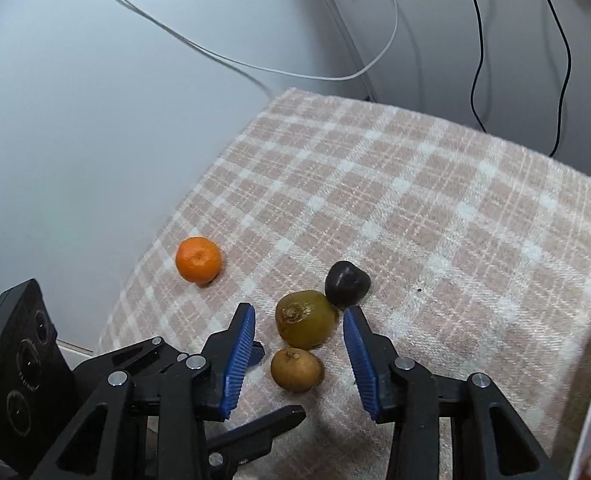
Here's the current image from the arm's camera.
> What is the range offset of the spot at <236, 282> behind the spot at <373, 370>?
12.3 cm
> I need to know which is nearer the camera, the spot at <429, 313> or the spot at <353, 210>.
the spot at <429, 313>
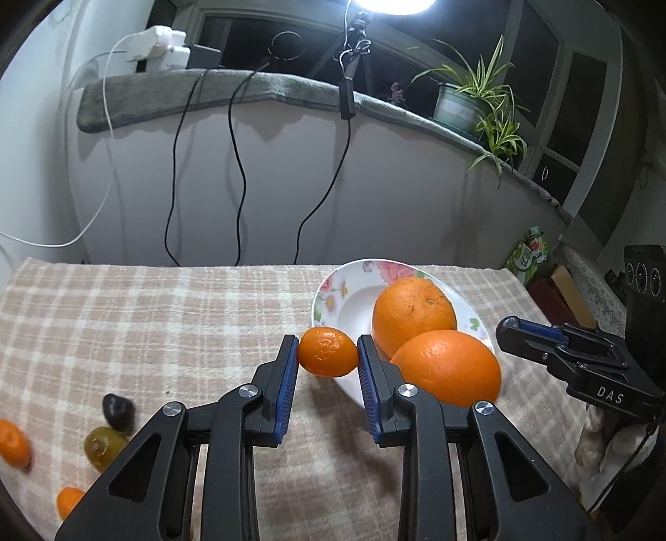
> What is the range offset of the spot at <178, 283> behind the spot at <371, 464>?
7.1 cm
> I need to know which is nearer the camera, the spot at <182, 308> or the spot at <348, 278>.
the spot at <182, 308>
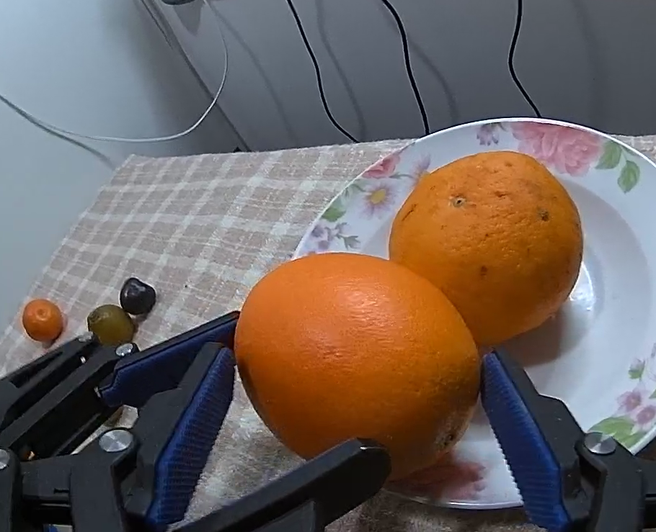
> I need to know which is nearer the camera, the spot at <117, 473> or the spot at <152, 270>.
the spot at <117, 473>
